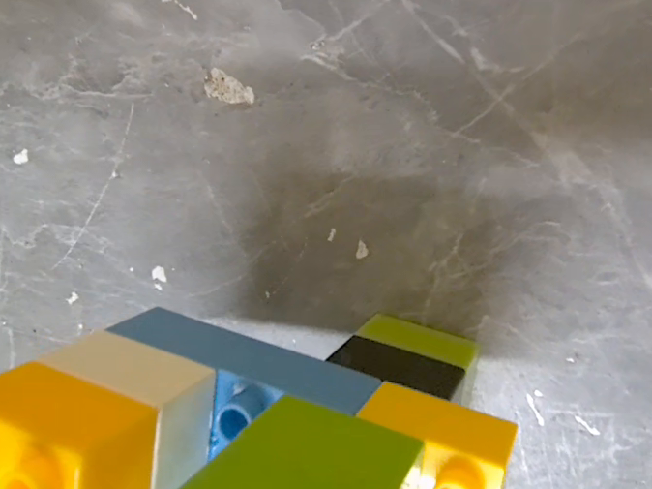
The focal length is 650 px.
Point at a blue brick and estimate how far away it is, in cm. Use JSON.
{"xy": [264, 372], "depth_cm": 13.4}
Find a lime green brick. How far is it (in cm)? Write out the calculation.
Position in the image: (394, 332)
Endpoints: (366, 322), (476, 357)
Span in the image = √((476 − 366)² + (357 − 322)²) = 115 px
True span ≈ 3.2 cm
Distance = focal length × true span ÷ span in the image = 650 × 3.2 ÷ 115 = 18.1 cm
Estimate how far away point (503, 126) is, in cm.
17.9
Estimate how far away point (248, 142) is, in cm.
19.1
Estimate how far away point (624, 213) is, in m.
0.18
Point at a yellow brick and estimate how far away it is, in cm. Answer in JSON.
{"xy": [458, 481], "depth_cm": 11.5}
